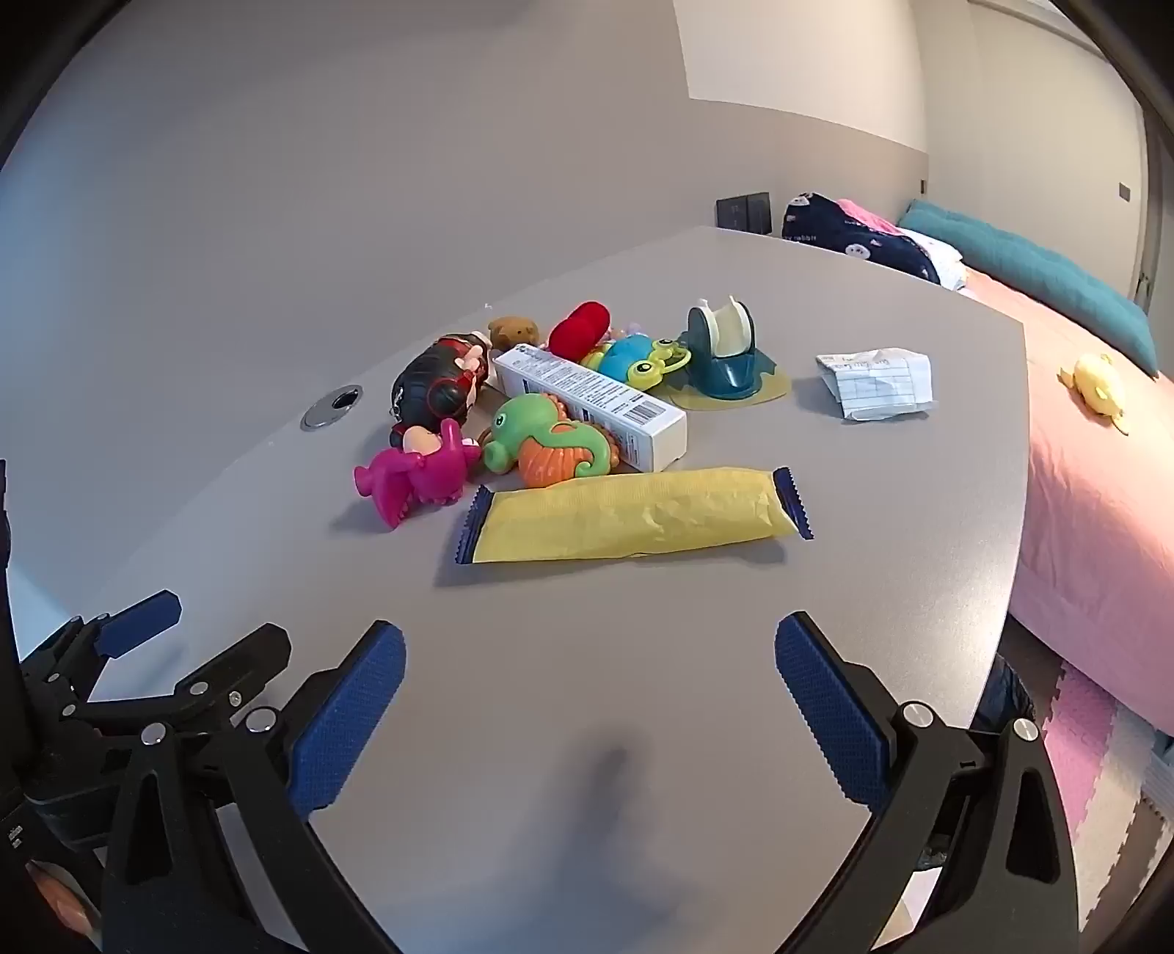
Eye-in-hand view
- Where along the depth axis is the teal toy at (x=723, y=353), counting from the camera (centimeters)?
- approximately 25.3 centimeters
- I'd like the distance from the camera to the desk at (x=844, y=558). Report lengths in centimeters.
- approximately 17.2 centimeters
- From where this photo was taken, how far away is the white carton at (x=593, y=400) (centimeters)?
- approximately 23.1 centimeters
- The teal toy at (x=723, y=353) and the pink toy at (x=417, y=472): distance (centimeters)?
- approximately 18.6 centimeters
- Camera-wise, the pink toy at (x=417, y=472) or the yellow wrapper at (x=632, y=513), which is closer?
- the yellow wrapper
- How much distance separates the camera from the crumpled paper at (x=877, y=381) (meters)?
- approximately 0.225 meters
